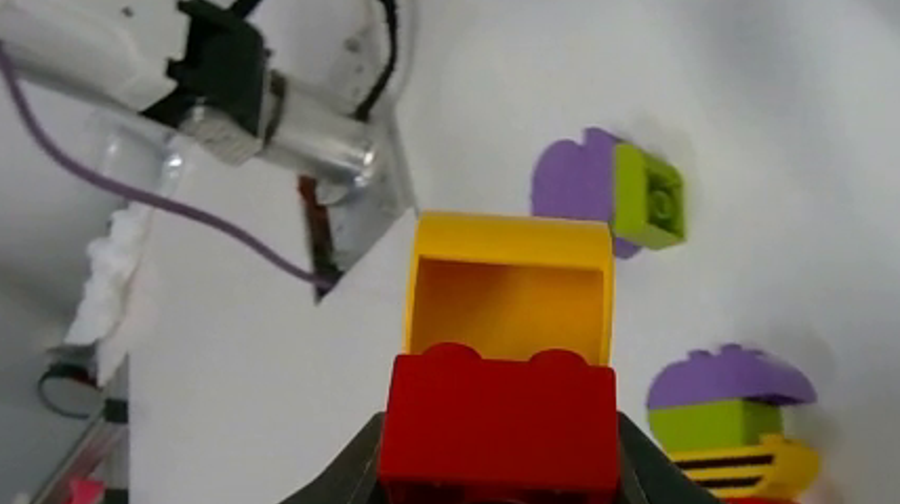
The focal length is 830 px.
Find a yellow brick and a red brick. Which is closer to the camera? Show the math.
Yellow brick: pixel (509, 290), depth ≈ 13.1 cm
Red brick: pixel (499, 496), depth ≈ 11.0 cm
Comparison: 11.0 < 13.1
Answer: red brick
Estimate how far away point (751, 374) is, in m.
0.325
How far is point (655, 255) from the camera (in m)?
0.413
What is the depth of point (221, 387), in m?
0.744
